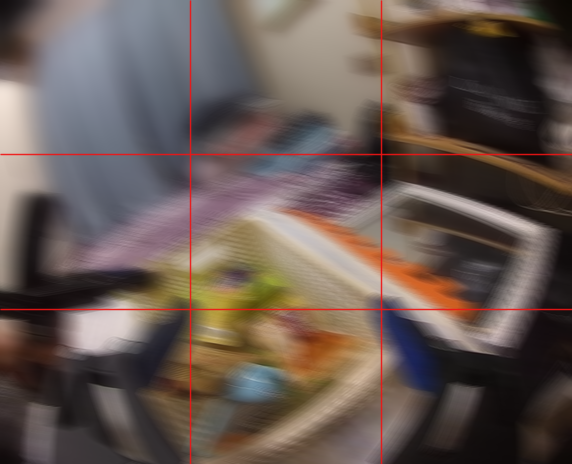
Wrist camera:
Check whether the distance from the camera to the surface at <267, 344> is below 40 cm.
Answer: yep
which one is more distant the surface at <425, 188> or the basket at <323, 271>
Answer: surface at <425, 188>
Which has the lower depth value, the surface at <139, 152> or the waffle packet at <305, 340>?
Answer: waffle packet at <305, 340>
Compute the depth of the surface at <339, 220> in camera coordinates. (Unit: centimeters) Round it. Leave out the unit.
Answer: 48
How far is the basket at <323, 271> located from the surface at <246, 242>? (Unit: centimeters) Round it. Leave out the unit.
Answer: 18
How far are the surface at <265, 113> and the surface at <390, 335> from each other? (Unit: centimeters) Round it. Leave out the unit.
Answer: 146
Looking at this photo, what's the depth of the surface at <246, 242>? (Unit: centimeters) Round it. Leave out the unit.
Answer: 35
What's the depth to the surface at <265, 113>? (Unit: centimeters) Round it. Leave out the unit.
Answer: 129
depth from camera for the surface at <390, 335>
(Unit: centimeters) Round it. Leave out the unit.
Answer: 9
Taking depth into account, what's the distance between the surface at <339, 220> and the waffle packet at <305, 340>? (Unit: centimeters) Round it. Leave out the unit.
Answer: 35
